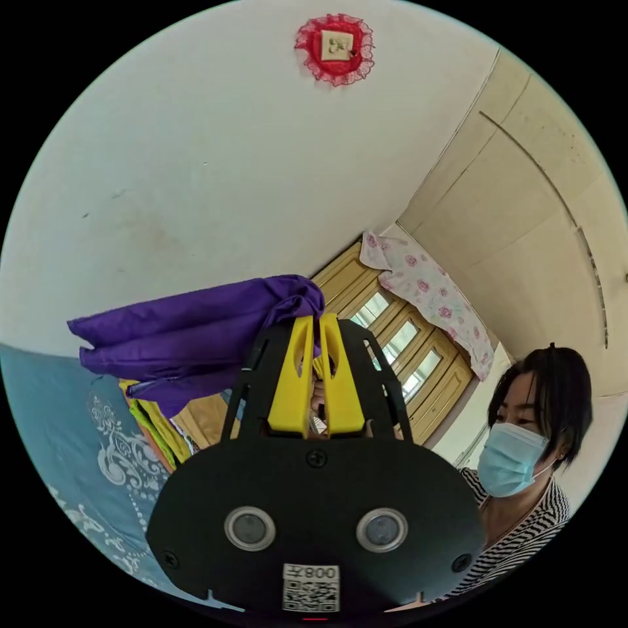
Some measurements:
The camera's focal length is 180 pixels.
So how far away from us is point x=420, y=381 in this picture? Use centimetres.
Approx. 151.8 centimetres
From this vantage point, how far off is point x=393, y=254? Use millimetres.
Approx. 1646 millimetres
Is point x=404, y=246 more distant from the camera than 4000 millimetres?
No
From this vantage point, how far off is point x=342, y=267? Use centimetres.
Approx. 159.7 centimetres
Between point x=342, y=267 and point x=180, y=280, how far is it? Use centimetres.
Approx. 130.9 centimetres
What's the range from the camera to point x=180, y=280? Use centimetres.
Approx. 56.4 centimetres
